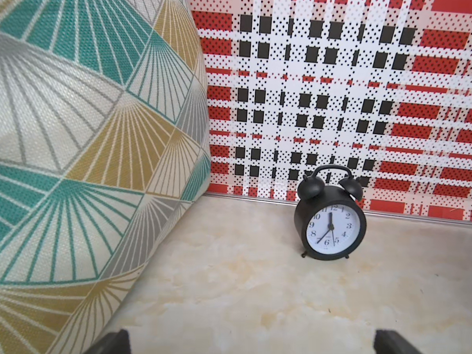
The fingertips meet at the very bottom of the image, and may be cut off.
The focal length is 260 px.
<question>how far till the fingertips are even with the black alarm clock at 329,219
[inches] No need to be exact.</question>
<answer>9in</answer>
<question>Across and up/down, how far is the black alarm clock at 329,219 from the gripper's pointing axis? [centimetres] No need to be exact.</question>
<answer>Right 10cm; down 9cm</answer>
